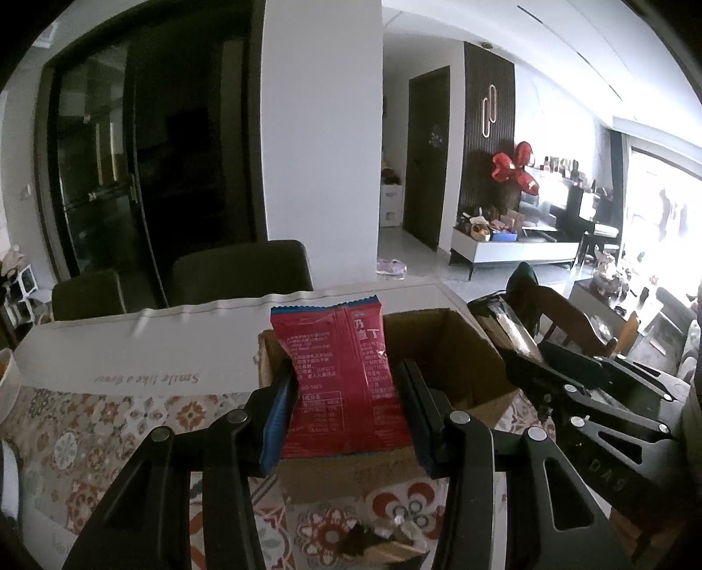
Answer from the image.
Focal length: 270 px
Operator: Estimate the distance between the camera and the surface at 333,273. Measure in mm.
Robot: It's about 1515 mm away.
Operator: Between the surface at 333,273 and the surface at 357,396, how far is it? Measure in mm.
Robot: I get 1428 mm.
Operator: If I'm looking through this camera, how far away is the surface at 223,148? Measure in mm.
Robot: Close to 1153 mm.
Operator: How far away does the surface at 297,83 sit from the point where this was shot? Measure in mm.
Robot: Approximately 936 mm.
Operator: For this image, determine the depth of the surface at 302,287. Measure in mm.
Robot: The surface at 302,287 sits about 676 mm away.
